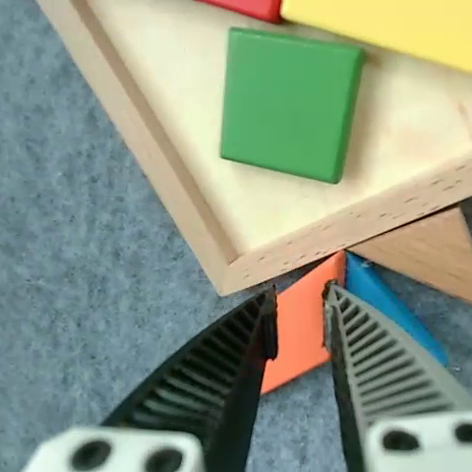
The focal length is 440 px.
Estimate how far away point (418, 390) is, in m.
0.085
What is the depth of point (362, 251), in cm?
12.9
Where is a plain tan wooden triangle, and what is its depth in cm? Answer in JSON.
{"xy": [432, 256], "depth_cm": 12.4}
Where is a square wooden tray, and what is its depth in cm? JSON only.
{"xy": [144, 139], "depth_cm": 13.4}
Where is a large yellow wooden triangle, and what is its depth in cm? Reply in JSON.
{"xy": [432, 35], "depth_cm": 10.3}
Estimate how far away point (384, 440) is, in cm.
7.3
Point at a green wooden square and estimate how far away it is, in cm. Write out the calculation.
Position in the image: (292, 103)
Edges: (277, 171), (298, 37)
Size in the image = sqrt((298 - 277)^2 + (171 - 37)^2) = 136 px
Real size: about 3.5 cm
Distance = focal length * real size / size in the image = 440 * 3.5 / 136 = 11.3 cm
